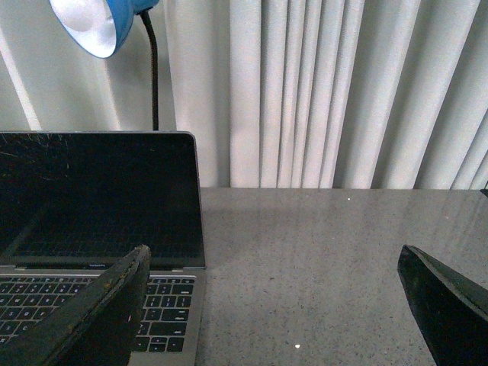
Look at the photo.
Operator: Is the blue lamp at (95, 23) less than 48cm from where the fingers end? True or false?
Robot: True.
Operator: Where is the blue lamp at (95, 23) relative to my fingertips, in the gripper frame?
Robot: It's 184mm to the left, 59mm up and 324mm forward.
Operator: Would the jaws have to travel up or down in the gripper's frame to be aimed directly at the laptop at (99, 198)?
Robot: To aim directly at the laptop at (99, 198), the end effector must shift, in its own frame, down.
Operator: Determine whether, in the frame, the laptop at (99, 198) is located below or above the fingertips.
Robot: In the frame, the laptop at (99, 198) is above the fingertips.
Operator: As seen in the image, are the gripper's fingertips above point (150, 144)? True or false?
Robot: False.
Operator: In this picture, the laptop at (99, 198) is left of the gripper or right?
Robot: Left for the laptop at (99, 198).
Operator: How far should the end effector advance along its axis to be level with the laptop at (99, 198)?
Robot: It's 228mm.
